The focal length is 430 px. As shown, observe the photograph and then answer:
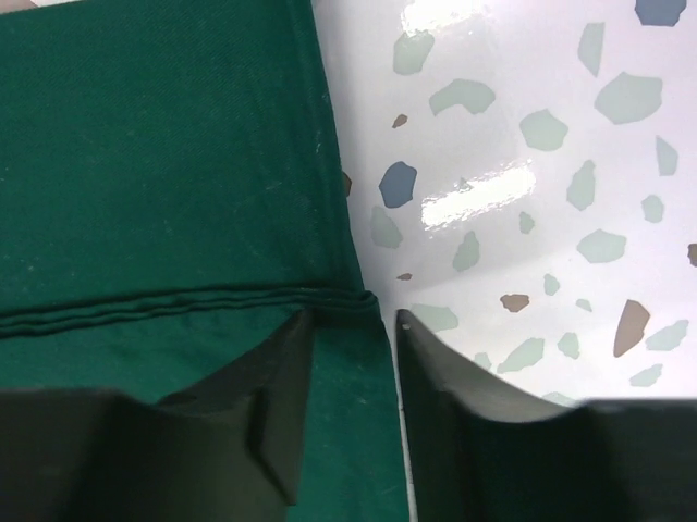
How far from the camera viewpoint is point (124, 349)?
16.1cm

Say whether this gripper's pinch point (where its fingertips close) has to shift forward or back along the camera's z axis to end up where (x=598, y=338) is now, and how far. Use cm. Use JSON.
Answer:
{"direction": "forward", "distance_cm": 2.4}

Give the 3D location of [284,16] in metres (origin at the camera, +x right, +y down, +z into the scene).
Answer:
(-0.020, -0.070, 0.119)

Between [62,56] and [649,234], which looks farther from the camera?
[649,234]

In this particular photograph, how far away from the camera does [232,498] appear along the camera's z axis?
0.212 ft

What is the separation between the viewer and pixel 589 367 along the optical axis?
180mm

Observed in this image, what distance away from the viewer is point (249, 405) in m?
0.070

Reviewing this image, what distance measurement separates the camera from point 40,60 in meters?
0.124

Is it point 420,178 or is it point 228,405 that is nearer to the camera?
point 228,405

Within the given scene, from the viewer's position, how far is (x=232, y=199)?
14.2 cm

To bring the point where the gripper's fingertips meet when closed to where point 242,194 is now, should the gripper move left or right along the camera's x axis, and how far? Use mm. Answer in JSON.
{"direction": "left", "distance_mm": 36}

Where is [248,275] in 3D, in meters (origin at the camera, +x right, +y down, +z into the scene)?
(-0.039, 0.003, 0.153)

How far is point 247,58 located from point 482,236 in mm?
96

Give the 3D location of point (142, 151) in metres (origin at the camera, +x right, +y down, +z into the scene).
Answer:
(-0.068, -0.037, 0.135)

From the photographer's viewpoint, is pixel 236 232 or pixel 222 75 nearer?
pixel 222 75

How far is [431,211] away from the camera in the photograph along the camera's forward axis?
0.485 ft

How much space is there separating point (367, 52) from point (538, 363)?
0.451ft

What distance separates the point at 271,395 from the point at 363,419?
0.334 ft

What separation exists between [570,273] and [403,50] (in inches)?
3.91

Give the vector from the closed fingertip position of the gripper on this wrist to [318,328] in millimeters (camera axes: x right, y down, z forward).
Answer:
(-13, 5, 9)

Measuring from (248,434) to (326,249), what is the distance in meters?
0.090

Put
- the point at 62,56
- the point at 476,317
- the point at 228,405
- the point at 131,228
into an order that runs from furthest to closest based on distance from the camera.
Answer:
the point at 476,317
the point at 131,228
the point at 62,56
the point at 228,405

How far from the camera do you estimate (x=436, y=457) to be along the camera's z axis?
0.076 metres

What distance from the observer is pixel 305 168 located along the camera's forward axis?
0.450 ft

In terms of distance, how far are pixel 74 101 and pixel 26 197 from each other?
3.9 centimetres

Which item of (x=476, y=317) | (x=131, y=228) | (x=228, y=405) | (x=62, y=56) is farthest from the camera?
(x=476, y=317)

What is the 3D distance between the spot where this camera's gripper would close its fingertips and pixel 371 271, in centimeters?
2.0
